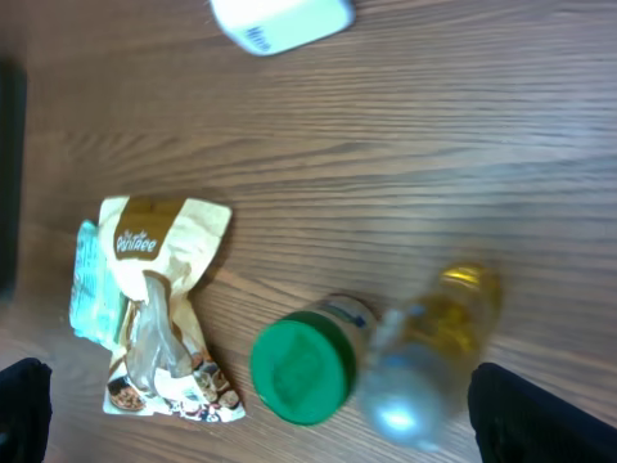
the depth at the surface at 413,389? Answer: ~14.3cm
Depth ordering question: the surface at 212,413 in front of the surface at 71,154 relative to the camera? (Y/N) Answer: Y
In this image, which is closer: the surface at 295,242 or the surface at 25,353? Answer: the surface at 295,242
how far away is the surface at 413,389 from the surface at 19,189 Answer: ~57.8cm
